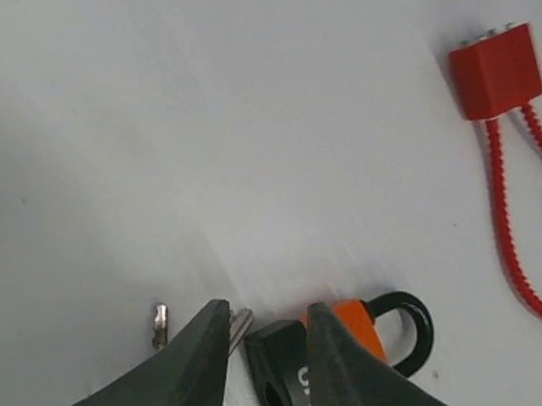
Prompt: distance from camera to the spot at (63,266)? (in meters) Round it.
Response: Depth: 0.17 m.

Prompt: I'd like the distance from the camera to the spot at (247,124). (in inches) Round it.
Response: I'd estimate 8 in.

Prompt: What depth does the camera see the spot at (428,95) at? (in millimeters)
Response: Approximately 233 mm.

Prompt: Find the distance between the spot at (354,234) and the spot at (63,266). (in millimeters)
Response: About 104 mm.

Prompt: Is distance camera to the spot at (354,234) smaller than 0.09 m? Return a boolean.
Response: False

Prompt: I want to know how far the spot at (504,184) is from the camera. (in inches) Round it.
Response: Roughly 9 in.

